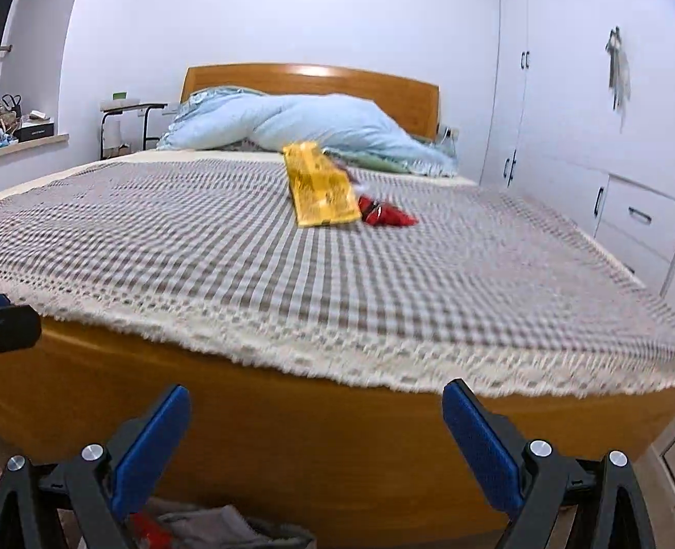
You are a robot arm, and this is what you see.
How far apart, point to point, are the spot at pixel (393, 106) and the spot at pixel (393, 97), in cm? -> 6.7 cm
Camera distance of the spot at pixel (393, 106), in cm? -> 185.0 cm
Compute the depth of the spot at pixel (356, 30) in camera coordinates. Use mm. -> 1692 mm
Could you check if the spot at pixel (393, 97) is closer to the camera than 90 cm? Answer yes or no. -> no
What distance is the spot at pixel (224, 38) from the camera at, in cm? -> 167.4 cm
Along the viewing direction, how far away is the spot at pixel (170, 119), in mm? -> 1821 mm
